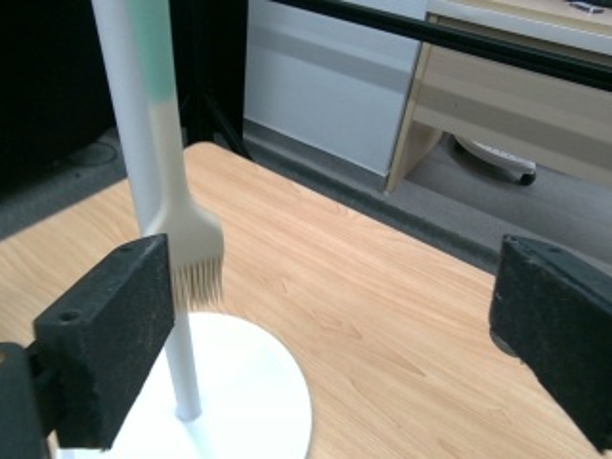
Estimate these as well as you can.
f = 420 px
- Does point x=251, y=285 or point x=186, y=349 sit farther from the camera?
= point x=251, y=285
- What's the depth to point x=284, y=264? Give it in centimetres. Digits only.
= 51
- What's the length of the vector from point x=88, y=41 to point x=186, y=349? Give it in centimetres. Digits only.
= 156
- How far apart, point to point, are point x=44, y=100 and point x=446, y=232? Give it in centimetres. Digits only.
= 151
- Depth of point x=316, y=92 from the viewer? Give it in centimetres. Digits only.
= 165
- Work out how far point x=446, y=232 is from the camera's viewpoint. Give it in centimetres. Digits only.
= 155
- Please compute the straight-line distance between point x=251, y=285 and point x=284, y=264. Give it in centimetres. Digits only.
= 5
